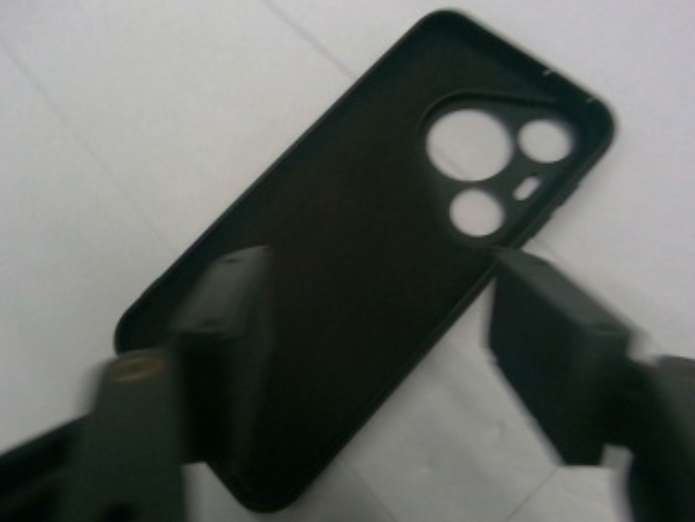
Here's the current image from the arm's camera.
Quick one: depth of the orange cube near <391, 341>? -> I'd need a view that shows the orange cube, and this one doesn't.
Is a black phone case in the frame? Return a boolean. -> true
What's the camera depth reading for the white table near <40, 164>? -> 7.1 inches
